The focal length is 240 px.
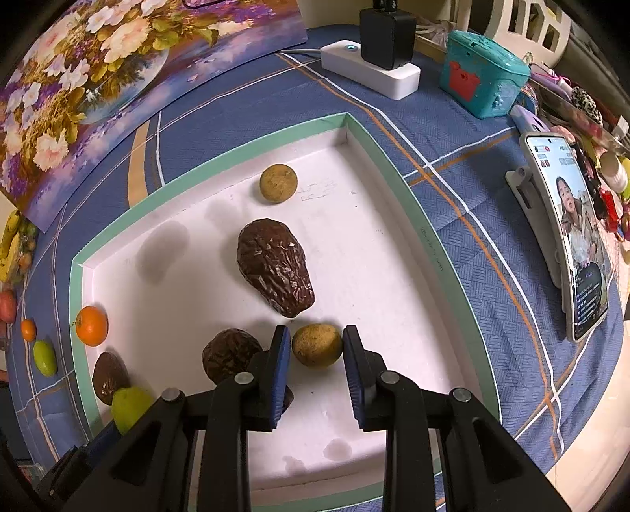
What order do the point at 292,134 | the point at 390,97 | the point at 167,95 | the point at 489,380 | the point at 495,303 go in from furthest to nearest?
the point at 167,95 > the point at 390,97 > the point at 292,134 > the point at 495,303 > the point at 489,380

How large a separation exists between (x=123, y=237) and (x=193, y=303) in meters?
0.105

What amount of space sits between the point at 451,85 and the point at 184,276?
31.9 cm

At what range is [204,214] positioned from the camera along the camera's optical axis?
0.171 m

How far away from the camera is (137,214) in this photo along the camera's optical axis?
158 millimetres

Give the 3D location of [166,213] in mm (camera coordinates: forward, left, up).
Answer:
(171, 123, 48)

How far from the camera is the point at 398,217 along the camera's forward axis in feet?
0.476

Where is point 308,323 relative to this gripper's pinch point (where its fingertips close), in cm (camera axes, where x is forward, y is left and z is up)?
(1.0, 0.4, 0.6)

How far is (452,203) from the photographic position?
15.0 centimetres

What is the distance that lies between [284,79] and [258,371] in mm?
294

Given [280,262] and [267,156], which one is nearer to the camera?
[280,262]

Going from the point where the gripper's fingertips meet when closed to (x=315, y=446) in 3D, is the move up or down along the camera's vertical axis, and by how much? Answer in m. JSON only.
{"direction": "down", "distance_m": 0.069}

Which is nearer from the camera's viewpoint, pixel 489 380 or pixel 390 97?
pixel 489 380

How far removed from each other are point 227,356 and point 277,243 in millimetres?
63

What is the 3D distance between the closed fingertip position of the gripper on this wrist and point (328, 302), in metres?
0.023

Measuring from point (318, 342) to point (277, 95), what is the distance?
0.793ft

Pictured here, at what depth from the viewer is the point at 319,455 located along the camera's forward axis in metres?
0.115

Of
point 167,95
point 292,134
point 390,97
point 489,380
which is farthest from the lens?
point 167,95

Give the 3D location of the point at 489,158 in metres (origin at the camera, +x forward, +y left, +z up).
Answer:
(0.157, -0.158, 0.101)

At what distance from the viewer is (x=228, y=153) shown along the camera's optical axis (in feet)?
0.490

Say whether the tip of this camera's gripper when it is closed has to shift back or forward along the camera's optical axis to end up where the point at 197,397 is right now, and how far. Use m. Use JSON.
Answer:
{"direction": "back", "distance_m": 0.060}

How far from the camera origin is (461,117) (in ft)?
0.567

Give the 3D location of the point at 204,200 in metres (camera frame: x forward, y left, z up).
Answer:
(0.174, 0.088, 0.056)

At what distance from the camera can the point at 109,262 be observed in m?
0.173

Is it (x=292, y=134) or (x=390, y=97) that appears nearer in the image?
(x=292, y=134)

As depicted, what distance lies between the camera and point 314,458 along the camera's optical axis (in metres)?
0.115

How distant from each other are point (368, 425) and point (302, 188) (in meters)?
0.150
